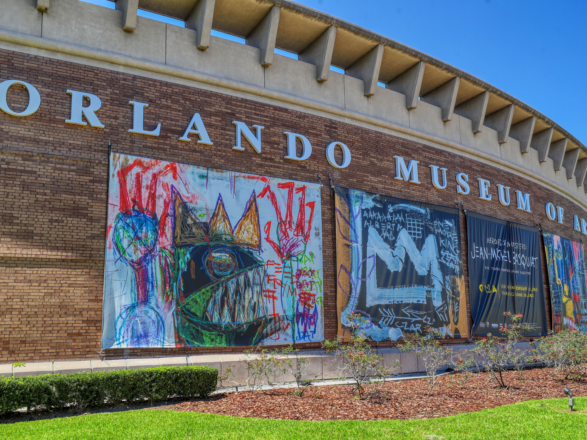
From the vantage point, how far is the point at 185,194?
496 inches

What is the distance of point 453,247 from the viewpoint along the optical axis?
57.2 feet

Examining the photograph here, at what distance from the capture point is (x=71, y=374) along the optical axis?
9067 millimetres

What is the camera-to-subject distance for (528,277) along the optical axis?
20.2 meters

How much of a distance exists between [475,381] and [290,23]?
11399mm

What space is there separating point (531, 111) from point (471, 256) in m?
7.81

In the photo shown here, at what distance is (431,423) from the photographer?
8102 mm

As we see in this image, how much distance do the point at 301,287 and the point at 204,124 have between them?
513 cm

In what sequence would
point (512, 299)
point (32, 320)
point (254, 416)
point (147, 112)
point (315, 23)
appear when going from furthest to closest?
point (512, 299) > point (315, 23) > point (147, 112) > point (32, 320) > point (254, 416)

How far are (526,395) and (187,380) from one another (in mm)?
7195

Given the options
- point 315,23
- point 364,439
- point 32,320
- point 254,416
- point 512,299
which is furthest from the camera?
point 512,299

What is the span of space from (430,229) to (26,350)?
1232 centimetres

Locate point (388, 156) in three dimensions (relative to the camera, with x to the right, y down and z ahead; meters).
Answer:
(3.18, -2.12, 16.62)

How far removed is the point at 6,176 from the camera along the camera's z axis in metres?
10.9

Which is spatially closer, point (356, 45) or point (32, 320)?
point (32, 320)

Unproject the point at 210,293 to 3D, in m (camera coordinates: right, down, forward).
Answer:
(-2.04, 1.82, 12.38)

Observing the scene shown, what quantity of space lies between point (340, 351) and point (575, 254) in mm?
17026

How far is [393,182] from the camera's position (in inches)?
649

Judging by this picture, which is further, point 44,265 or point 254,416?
point 44,265

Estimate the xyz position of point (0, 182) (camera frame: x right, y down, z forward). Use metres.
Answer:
(-6.32, -0.80, 10.82)

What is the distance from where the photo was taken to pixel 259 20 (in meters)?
14.9

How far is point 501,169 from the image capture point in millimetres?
20613

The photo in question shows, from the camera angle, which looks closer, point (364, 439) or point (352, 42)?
point (364, 439)
